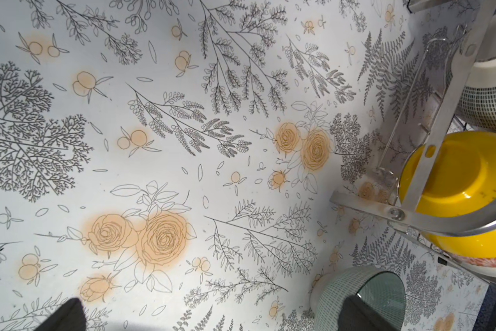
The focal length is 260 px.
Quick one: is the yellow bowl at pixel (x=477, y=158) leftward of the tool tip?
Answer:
no
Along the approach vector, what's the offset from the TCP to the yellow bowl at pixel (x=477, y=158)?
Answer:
5.0 inches
